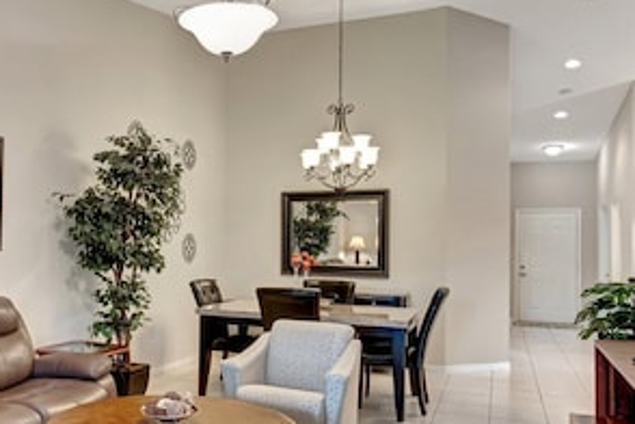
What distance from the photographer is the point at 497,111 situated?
706 cm

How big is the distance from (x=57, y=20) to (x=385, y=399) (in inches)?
160

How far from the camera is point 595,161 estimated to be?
13017 millimetres

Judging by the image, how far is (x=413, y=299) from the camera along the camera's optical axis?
6.76m

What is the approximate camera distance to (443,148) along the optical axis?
6.73 metres

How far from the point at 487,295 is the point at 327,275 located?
1578mm

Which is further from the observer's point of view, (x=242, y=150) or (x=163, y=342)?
(x=242, y=150)

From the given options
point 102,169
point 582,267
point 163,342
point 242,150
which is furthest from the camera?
point 582,267

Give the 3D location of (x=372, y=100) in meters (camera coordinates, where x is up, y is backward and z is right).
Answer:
(1.12, -6.93, 0.50)

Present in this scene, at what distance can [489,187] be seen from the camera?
276 inches

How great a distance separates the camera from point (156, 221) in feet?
16.5

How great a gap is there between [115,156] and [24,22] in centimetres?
117

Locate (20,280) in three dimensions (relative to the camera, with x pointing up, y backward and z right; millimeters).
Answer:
(-497, -4454, -2178)

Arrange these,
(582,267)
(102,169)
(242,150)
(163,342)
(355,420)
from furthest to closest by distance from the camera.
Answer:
1. (582,267)
2. (242,150)
3. (163,342)
4. (102,169)
5. (355,420)

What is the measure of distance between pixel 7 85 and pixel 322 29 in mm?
3648

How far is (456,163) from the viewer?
680 centimetres

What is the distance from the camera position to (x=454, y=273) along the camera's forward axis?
6.75 meters

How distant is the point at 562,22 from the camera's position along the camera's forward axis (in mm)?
6932

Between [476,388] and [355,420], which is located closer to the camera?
[355,420]

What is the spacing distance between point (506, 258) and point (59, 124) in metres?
4.55

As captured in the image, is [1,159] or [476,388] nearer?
[1,159]

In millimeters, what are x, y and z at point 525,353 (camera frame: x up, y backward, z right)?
(-1735, -8426, 2437)

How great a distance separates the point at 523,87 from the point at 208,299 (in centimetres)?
525
